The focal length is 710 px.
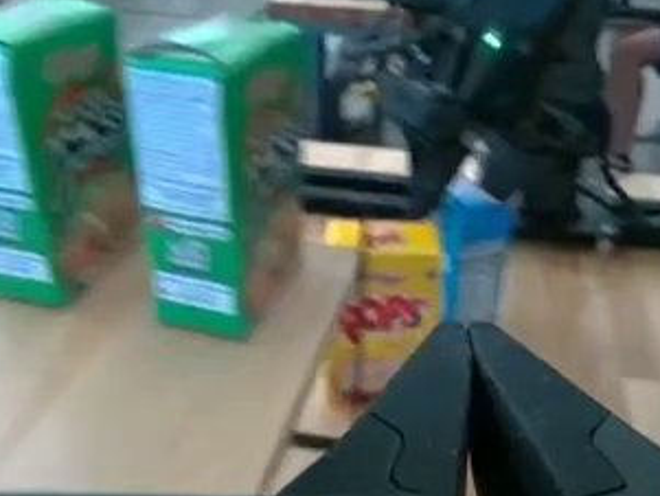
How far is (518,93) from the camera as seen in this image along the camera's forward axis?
45.9cm

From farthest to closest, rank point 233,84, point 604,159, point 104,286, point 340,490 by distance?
point 604,159
point 104,286
point 233,84
point 340,490

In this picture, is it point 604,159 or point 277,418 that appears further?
point 604,159

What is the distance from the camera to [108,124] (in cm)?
34.2

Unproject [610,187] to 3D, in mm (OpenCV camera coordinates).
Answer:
(280, -60, 679)

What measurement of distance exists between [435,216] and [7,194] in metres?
0.279

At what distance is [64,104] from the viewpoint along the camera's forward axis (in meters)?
0.310

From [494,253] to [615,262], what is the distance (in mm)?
221

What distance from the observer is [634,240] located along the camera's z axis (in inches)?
26.31

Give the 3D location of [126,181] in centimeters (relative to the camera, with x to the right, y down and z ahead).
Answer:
(-9.9, -3.3, 36.3)

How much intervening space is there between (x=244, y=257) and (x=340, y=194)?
455 mm

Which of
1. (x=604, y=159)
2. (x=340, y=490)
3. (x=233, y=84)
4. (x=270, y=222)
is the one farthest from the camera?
(x=604, y=159)

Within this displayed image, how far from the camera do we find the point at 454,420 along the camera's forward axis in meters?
0.072

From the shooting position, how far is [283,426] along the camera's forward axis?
0.273 m

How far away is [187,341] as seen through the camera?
1.031 feet

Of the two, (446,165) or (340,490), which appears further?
(446,165)

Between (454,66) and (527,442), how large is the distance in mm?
425

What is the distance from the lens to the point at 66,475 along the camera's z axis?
0.825ft

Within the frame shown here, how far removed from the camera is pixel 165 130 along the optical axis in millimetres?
272

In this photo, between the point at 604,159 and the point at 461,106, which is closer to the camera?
the point at 461,106

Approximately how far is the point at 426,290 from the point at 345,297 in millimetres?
108

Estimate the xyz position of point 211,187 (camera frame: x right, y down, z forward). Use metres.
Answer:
(-0.044, -0.023, 0.278)

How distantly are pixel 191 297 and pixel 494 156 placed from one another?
0.310 metres
